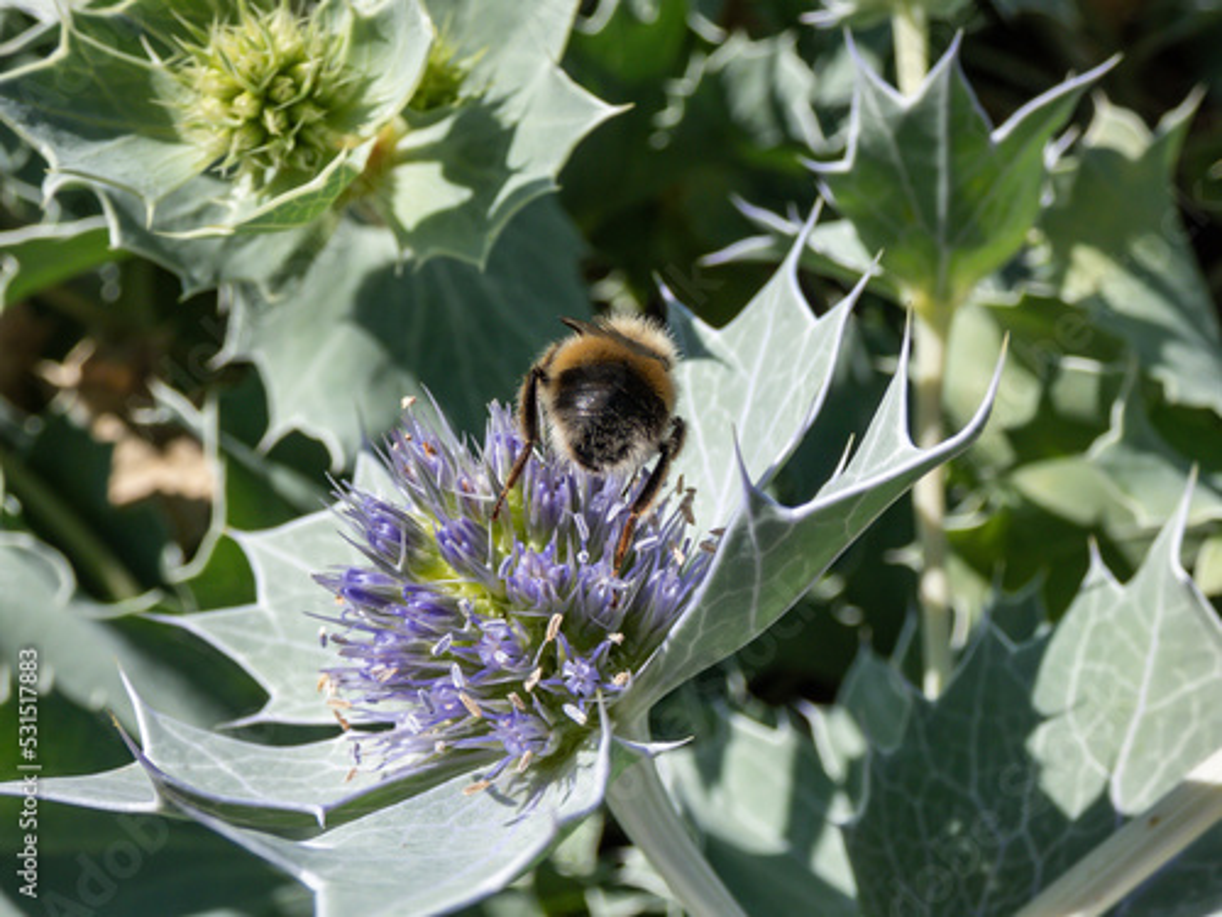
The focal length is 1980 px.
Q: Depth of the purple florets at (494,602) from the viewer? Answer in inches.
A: 5.1 in.
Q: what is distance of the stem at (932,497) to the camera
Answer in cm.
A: 15.7 cm.
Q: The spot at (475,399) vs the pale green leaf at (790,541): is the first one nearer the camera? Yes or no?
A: No.
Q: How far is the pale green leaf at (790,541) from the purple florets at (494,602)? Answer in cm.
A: 2.7 cm.
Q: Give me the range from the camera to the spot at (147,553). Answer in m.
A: 0.191 m.
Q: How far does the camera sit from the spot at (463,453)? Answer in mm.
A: 137 mm.
